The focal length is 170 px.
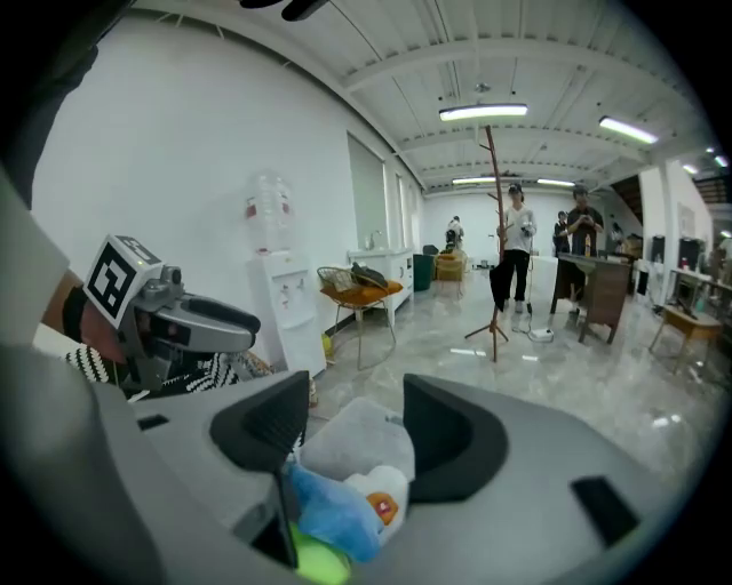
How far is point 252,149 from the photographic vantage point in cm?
86.2

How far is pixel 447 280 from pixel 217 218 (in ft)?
13.26

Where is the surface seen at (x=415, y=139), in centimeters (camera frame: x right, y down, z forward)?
(116.4, -299.6, 265.9)

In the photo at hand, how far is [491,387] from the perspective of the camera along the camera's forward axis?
2.712ft

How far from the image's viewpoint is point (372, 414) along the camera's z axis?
1.862 feet

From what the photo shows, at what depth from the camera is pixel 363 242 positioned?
2.32 meters

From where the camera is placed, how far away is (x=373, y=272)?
1.08m

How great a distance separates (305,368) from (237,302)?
1.960 feet

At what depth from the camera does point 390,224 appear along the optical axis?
3206mm

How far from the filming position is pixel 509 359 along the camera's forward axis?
1020 mm

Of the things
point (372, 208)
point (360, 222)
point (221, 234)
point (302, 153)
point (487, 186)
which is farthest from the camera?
point (487, 186)

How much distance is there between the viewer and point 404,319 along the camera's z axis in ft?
6.48

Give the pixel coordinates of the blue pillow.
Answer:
(333, 507)

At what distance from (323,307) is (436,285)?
2700mm

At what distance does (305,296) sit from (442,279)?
350.7 centimetres

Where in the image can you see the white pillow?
[376,486]

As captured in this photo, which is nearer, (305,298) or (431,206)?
(305,298)

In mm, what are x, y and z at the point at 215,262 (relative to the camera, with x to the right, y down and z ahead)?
(-781, -167, 802)

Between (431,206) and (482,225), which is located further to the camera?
(431,206)
